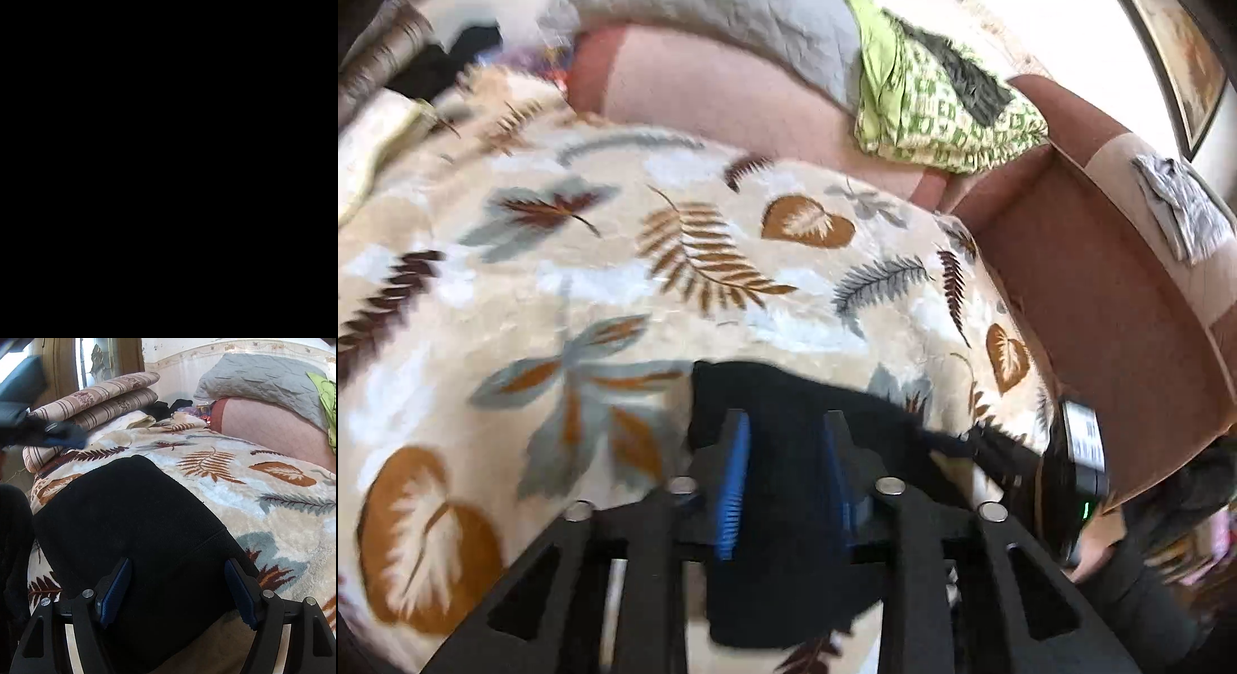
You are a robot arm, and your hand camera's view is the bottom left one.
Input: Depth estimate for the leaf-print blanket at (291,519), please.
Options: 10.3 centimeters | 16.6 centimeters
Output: 16.6 centimeters
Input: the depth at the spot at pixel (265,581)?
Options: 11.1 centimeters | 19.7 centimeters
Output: 11.1 centimeters
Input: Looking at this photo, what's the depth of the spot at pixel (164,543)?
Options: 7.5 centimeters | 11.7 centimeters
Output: 11.7 centimeters
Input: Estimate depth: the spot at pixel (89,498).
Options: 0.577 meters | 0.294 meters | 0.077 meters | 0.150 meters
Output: 0.150 meters
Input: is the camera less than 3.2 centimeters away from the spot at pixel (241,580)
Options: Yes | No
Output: No
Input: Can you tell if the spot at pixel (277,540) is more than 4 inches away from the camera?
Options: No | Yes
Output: Yes
